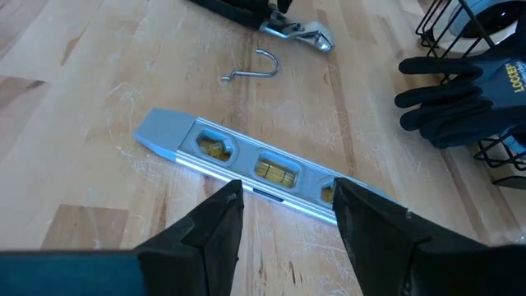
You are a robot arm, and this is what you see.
How far to the side of the end effector does the silver level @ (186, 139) lie?
A) 0.069 metres left
B) 0.069 metres right
Answer: A) 0.069 metres left
How far away from the viewer does the silver level sit?
A) 0.135 metres
B) 0.207 metres
C) 0.088 metres
D) 0.057 metres
Answer: B) 0.207 metres
pointing at the metal hook: required horizontal and vertical move
A) 0.038 metres left, 0.028 metres up
B) 0.038 metres right, 0.028 metres up
C) 0.038 metres right, 0.028 metres down
D) 0.038 metres left, 0.028 metres down
Answer: A) 0.038 metres left, 0.028 metres up
Advance the TCP 0.1 metres along its approach direction: would it remain short of the metal hook?
A) Yes
B) No
Answer: A) Yes
